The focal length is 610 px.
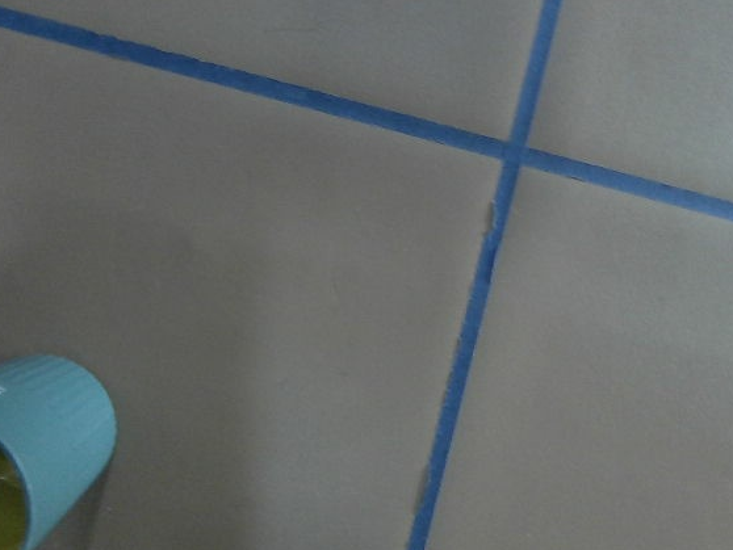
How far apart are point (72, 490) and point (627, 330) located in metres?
0.294

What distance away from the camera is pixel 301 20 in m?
0.317

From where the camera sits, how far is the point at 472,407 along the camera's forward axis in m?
0.339

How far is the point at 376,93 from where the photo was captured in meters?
0.322

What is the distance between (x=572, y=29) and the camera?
32.5cm

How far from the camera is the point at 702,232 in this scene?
339 mm

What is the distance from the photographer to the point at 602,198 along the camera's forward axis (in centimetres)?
33.4

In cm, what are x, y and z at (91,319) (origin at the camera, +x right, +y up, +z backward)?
(-14.4, -2.3, -32.4)

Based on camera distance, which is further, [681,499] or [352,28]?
[681,499]

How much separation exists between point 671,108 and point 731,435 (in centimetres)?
19.3

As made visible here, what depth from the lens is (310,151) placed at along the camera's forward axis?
0.323m

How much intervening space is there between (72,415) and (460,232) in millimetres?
212

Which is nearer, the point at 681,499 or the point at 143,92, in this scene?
the point at 143,92

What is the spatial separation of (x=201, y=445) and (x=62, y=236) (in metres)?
0.132

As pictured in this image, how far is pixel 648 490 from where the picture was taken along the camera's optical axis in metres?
0.349

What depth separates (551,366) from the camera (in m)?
0.340

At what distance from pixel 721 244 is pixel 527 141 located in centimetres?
12.8

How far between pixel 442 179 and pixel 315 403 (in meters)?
0.141

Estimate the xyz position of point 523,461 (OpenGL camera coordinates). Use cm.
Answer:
(8.9, -10.6, -34.4)

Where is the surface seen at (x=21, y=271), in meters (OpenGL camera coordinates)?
(-0.178, 0.002, -0.319)
